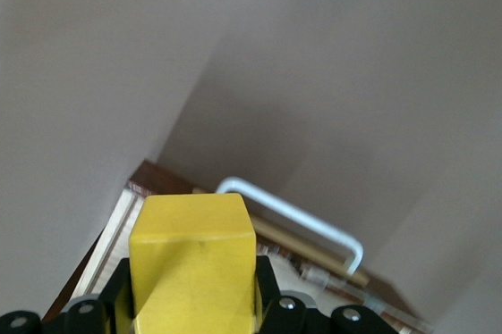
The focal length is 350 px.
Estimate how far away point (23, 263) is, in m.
0.527
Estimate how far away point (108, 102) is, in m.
0.453
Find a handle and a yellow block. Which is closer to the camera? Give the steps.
Handle: at (292, 215), depth ~ 34.0 cm
Yellow block: at (191, 265), depth ~ 13.6 cm
Compare the depths: 13.6 < 34.0
Answer: yellow block
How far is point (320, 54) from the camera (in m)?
0.431
